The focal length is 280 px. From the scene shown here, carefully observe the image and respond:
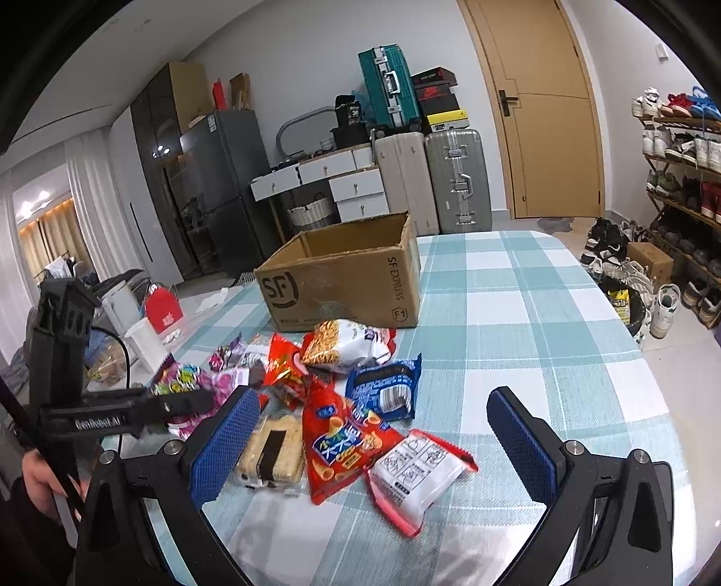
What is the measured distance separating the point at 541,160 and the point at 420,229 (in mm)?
1287

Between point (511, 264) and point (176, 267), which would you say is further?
point (176, 267)

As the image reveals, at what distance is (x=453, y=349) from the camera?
0.933 ft

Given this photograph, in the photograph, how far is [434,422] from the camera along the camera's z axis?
0.213 m

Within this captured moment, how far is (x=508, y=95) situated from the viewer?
1.473 m

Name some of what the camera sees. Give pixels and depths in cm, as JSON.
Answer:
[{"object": "red cone-snack bag", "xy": [343, 446], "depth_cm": 16.7}]

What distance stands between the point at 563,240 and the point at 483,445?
6.083 ft

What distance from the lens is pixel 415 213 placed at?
1.716m

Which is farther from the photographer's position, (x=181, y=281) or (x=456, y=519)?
(x=181, y=281)

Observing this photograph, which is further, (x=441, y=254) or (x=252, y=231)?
(x=252, y=231)

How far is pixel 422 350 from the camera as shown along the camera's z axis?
0.965ft

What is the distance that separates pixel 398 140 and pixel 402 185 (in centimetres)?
29.9

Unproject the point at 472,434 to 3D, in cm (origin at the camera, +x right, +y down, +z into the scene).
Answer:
(7.8, 9.6, 19.3)

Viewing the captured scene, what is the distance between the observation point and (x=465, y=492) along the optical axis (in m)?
0.153

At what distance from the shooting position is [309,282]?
1.081 feet

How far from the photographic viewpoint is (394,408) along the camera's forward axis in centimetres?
21.5

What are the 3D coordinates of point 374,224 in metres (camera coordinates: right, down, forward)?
(0.003, -0.141, 0.423)

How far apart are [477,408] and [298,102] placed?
2.512 meters
